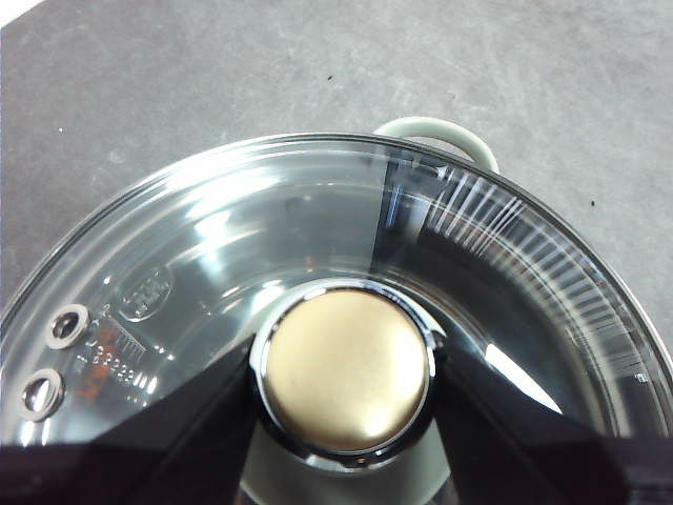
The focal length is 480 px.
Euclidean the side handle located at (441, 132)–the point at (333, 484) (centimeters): 18.7
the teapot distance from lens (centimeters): not in the image
